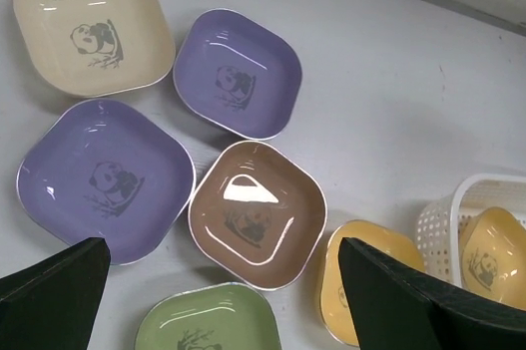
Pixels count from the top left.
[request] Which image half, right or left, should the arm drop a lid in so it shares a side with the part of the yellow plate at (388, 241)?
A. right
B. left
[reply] A.
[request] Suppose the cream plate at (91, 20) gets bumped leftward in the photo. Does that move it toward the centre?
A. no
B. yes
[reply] A.
